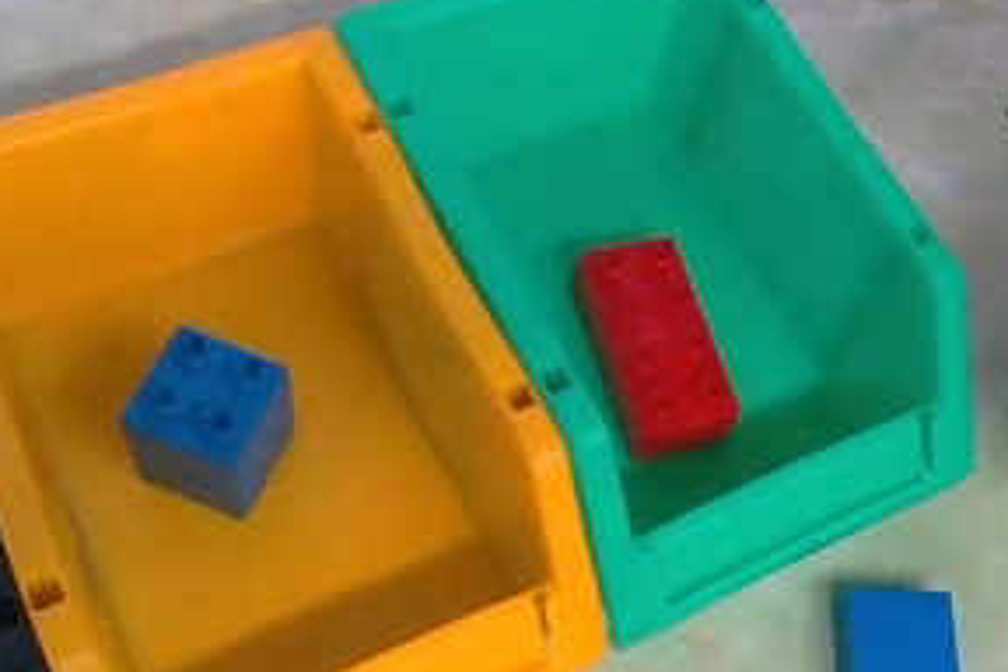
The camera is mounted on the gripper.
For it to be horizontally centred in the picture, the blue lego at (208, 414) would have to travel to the right.
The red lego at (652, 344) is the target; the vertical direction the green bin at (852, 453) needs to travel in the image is up.
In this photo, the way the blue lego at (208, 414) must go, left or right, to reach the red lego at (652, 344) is right.
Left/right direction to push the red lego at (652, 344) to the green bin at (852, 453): right.
